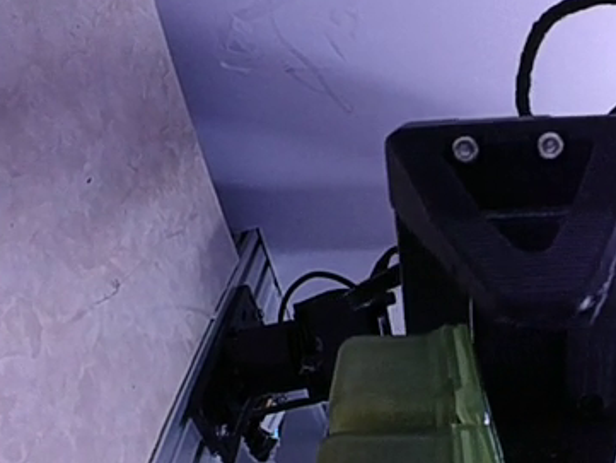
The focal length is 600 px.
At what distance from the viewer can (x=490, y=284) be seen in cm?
11.1

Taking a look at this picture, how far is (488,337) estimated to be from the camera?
175mm

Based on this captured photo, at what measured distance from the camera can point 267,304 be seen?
678mm

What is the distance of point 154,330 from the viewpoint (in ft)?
1.379

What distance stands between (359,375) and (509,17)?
589 millimetres

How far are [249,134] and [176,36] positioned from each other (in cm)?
13.8

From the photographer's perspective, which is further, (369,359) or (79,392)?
(79,392)

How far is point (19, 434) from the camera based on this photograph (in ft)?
0.848

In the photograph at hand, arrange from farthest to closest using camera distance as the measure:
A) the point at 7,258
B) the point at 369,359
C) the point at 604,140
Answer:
the point at 7,258, the point at 604,140, the point at 369,359

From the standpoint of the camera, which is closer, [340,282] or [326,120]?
[326,120]

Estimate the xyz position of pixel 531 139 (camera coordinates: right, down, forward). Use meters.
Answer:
(0.053, -0.022, 0.135)

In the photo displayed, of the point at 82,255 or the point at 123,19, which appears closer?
the point at 82,255

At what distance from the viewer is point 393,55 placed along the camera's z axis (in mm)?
621

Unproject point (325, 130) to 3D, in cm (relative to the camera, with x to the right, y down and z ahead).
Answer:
(1.8, -11.1, 66.4)

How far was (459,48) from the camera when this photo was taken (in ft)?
2.001

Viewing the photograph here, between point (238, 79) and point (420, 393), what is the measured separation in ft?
1.965

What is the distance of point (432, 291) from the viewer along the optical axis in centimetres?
16.9

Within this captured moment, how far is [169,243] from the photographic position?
481 mm

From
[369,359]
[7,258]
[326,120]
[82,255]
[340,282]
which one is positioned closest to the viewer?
[369,359]

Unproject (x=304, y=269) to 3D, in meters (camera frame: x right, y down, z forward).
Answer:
(-0.004, 0.046, 0.736)

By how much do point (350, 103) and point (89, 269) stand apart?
1.242 feet

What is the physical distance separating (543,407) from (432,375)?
0.102 meters

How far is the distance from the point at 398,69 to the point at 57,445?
500 mm
